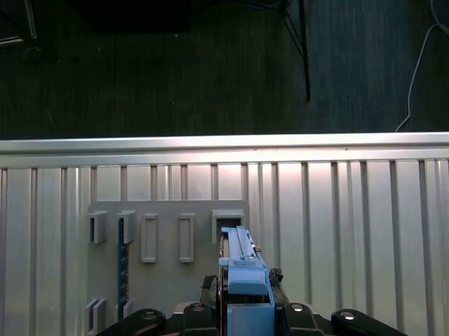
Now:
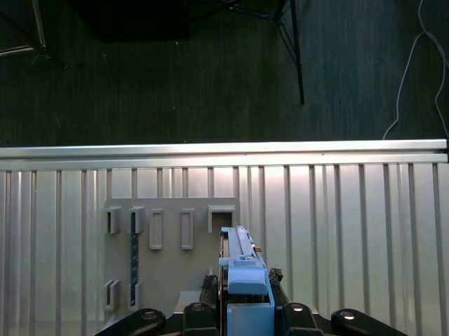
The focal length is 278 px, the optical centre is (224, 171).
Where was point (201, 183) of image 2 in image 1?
[203, 183]
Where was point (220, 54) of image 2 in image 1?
[222, 47]
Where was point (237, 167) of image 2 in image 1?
[246, 164]
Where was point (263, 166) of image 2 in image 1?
[277, 163]
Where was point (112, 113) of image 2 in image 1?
[108, 109]
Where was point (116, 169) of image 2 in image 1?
[102, 167]
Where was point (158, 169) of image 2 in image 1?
[152, 166]
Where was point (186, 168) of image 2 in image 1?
[186, 165]
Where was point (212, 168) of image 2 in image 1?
[216, 165]
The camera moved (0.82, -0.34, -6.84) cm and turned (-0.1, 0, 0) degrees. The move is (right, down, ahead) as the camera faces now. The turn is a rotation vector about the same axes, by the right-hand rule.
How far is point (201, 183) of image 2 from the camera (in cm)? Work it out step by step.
Same point in image 1: (203, 183)
Lens distortion: small
Corrected for the turn = (203, 183) rotated by (0.1, 0, 0) degrees = (203, 183)
Shift in x = 203 - 201 = 2 px, too small to triangulate
Depth ~ 43.2 cm
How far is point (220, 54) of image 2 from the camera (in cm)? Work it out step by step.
Same point in image 1: (222, 47)
Lens distortion: small
Corrected for the turn = (222, 47) rotated by (0.1, 0, 0) degrees = (222, 46)
Shift in y = 46 - 54 = -8 px, too small to triangulate
Depth ~ 128.7 cm
